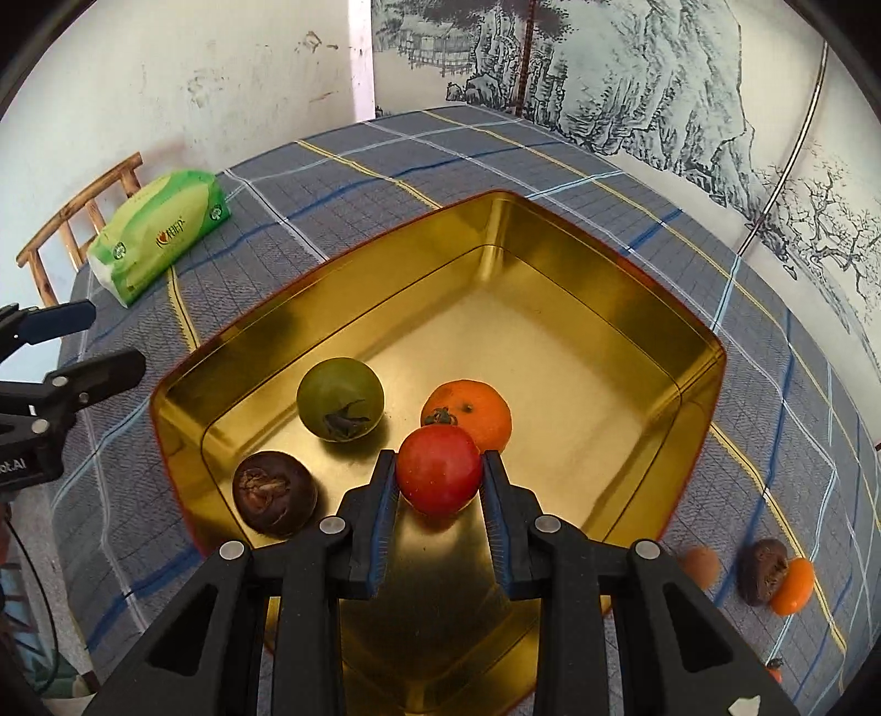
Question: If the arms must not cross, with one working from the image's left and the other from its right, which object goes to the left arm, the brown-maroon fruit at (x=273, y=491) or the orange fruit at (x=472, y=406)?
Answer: The brown-maroon fruit

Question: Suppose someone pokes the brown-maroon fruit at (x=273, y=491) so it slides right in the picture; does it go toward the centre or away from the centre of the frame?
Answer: Toward the centre

